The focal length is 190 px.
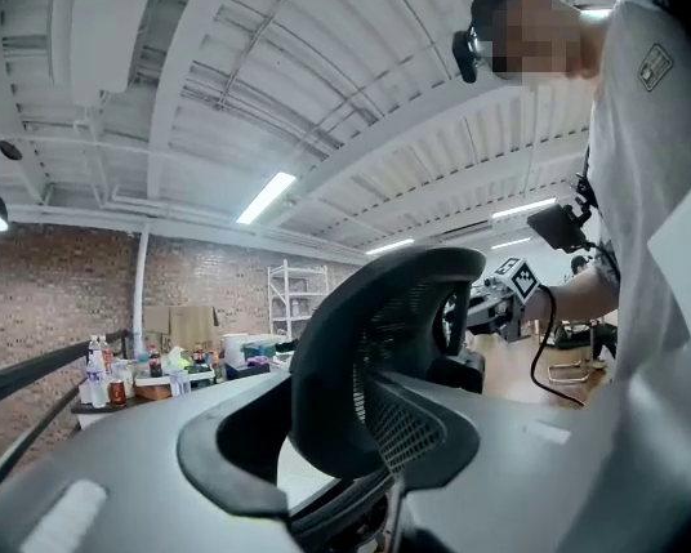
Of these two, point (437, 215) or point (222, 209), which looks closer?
point (222, 209)

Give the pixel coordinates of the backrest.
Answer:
(375,330)

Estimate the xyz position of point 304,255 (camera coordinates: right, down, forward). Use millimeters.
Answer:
(-866, -449, 4107)

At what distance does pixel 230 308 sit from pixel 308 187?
2.170 meters

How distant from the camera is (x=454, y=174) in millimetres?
2657

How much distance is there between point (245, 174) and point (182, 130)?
951 mm

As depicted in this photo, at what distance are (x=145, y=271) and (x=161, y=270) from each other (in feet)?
0.773

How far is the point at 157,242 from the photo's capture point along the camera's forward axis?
79.93 inches

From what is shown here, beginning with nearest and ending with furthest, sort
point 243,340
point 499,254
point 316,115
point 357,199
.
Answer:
point 243,340
point 316,115
point 357,199
point 499,254

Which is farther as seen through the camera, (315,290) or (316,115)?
(315,290)

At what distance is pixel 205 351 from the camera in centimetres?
92.9

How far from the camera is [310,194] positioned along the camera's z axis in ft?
7.781

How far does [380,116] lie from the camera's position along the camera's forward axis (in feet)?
5.411

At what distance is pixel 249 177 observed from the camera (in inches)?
87.53

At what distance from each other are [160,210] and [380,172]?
121.02 inches

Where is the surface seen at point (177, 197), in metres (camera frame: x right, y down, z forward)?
(-2.458, -1.210, 2.182)

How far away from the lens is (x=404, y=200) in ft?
10.560

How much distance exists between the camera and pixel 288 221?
365.7cm
